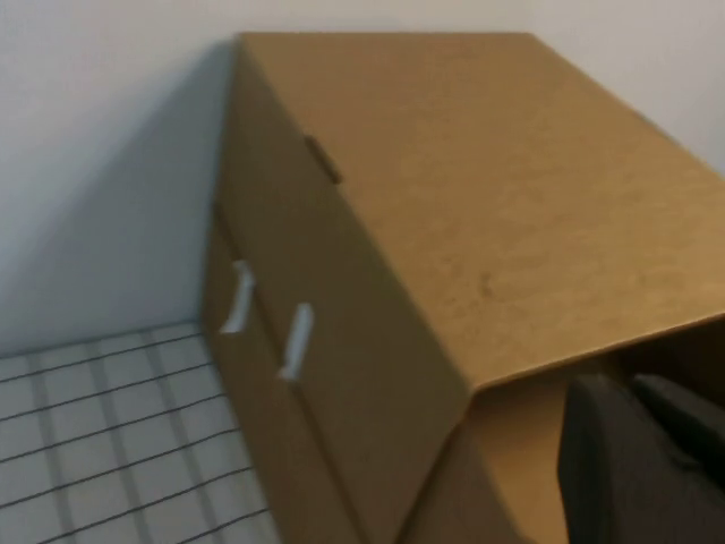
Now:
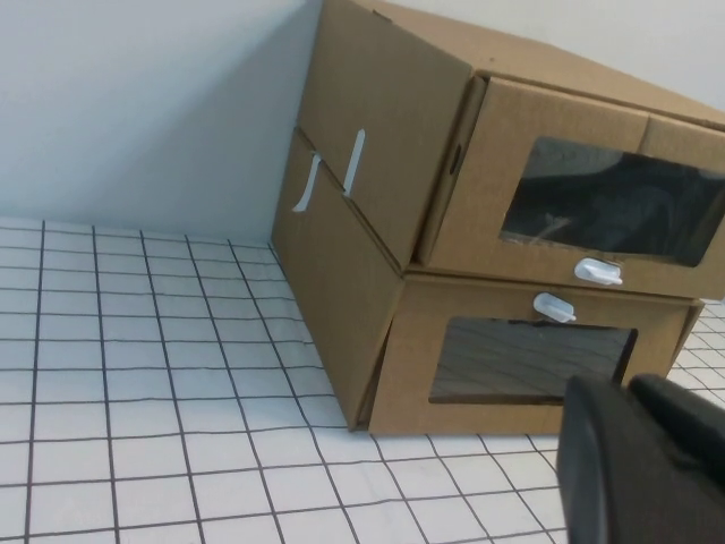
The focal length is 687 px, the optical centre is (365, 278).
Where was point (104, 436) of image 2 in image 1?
out of view
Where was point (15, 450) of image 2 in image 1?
out of view
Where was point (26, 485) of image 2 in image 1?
out of view
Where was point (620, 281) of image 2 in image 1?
hidden
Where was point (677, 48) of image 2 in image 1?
[651, 24]
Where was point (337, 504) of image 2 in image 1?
out of view
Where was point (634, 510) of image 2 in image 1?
on the gripper
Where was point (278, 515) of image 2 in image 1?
out of view
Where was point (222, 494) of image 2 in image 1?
out of view
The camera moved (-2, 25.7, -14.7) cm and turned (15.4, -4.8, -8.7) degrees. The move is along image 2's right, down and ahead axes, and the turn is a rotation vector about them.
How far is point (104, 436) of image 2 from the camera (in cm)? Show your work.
Match in image 1: out of view, so can't triangulate
Depth ≈ 45.6 cm
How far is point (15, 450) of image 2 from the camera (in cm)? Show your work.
Match in image 1: out of view, so can't triangulate
Depth ≈ 42.8 cm
